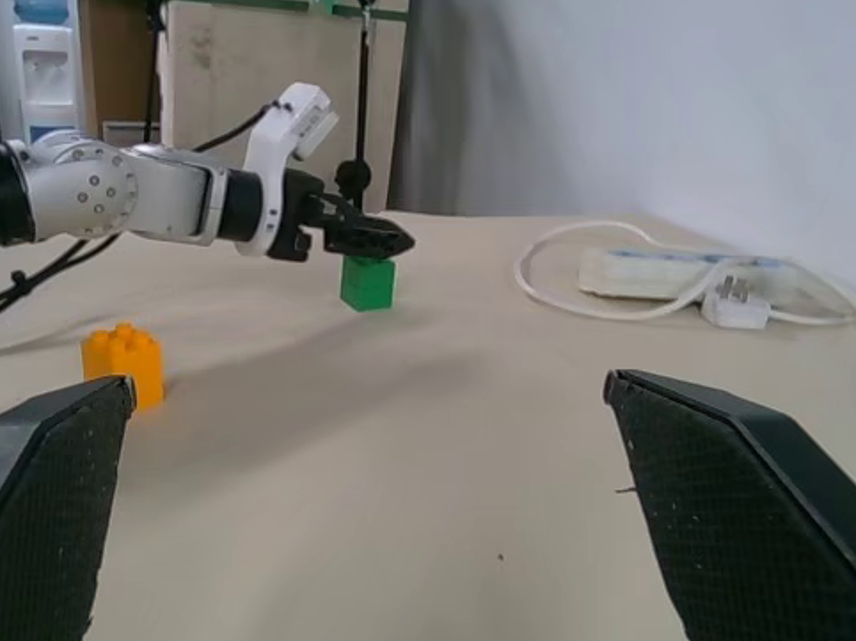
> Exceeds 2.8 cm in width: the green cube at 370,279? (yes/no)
yes
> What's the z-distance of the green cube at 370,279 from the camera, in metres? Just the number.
0.534
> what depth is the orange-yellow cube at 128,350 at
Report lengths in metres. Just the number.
0.353
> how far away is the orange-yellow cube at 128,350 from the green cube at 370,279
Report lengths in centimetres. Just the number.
22.8
